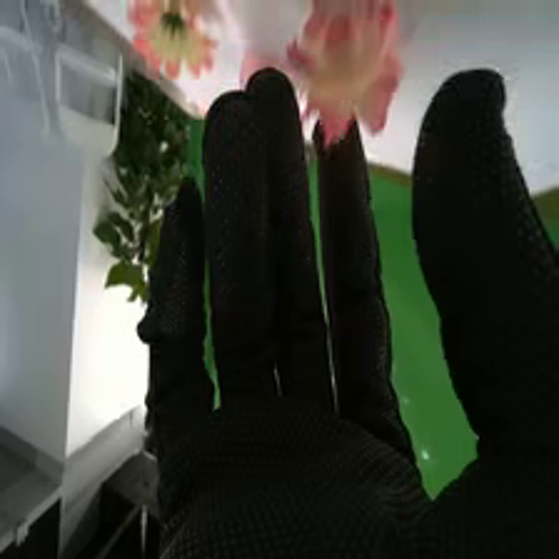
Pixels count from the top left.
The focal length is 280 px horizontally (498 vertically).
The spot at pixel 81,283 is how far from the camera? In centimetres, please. 247.5cm
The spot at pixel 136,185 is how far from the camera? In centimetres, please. 253.8cm
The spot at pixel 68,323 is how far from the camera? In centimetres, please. 245.3cm
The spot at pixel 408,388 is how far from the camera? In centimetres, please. 109.8cm
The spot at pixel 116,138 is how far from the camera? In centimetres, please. 233.4cm
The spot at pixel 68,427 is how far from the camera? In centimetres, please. 253.3cm
